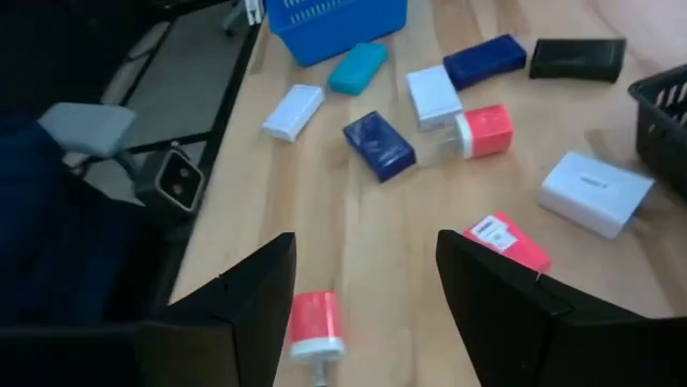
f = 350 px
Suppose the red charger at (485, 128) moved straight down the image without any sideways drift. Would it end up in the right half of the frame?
yes

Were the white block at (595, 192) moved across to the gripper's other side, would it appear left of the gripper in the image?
yes

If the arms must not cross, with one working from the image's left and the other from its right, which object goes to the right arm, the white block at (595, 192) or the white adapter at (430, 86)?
the white block

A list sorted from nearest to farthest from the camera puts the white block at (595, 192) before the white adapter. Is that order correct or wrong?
correct

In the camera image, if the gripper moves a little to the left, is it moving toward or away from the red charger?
away from

